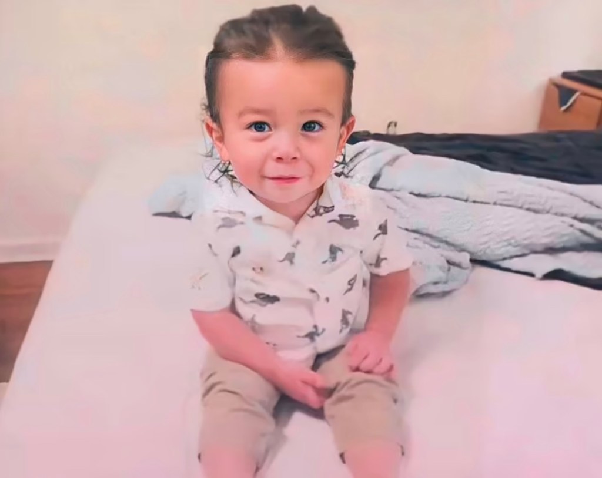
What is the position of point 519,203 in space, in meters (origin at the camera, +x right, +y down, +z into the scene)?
(0.39, -0.06, 1.24)

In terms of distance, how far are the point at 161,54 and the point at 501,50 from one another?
1.07 meters

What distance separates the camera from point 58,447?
30.0 inches

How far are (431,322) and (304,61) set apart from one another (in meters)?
0.45

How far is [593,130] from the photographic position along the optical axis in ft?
5.69

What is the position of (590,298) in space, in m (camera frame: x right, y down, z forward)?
(0.45, 0.09, 1.09)

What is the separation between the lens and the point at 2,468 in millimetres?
736

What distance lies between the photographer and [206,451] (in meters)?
0.74

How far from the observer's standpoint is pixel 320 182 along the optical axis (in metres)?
0.83

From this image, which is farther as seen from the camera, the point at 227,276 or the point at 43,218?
the point at 43,218

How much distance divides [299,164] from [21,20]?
1469mm

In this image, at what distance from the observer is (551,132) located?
1712 millimetres

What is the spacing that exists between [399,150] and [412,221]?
0.22 metres

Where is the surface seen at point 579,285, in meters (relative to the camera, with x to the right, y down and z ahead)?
(0.45, 0.08, 1.13)

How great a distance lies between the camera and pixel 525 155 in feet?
4.98

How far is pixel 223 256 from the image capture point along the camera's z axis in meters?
0.89

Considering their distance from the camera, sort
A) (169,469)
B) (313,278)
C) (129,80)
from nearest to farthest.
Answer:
1. (169,469)
2. (313,278)
3. (129,80)

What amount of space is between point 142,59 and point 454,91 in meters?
0.98

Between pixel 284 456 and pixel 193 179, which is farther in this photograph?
pixel 193 179

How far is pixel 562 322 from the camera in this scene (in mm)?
1031

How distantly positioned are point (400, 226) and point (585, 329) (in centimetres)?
35

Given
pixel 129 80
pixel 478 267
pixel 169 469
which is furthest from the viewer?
pixel 129 80

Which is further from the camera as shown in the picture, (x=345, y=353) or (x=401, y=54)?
(x=401, y=54)
